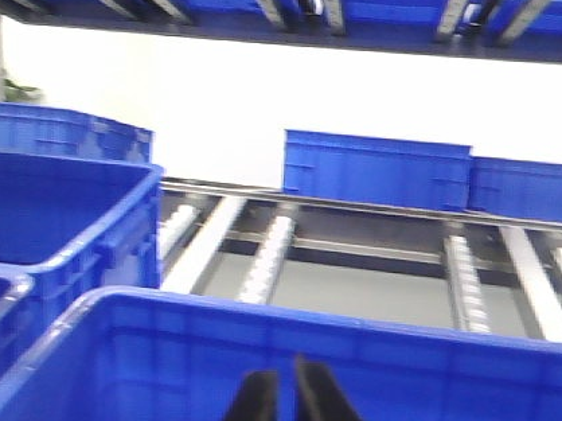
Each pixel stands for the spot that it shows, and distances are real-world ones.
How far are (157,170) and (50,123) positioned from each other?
871mm

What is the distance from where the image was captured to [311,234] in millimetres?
1154

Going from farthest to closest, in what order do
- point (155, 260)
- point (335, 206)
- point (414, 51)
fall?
point (414, 51) > point (335, 206) > point (155, 260)

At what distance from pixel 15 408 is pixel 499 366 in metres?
0.328

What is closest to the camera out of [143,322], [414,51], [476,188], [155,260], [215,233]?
[143,322]

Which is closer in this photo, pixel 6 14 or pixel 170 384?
pixel 170 384

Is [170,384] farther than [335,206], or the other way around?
[335,206]

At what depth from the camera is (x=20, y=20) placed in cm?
198.9

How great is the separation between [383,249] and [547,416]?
2.180ft

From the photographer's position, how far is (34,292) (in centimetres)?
52.6

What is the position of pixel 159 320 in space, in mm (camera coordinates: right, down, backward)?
(-95, 86, -511)

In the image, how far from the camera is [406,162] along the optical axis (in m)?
1.433

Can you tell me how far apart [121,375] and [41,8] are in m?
1.744

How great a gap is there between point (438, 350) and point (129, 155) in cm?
147.7

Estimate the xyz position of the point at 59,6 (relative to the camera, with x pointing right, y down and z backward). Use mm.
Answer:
(-661, -609, -2008)

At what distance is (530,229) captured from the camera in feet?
3.553

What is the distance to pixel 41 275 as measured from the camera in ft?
1.754

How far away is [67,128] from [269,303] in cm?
86.7

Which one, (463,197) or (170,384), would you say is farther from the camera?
(463,197)

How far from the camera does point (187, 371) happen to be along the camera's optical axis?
52.0 centimetres

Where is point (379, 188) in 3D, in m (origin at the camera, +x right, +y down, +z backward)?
(0.217, -0.047, -1.450)

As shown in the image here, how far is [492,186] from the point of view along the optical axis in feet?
5.574

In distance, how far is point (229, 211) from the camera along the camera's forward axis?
1090 mm
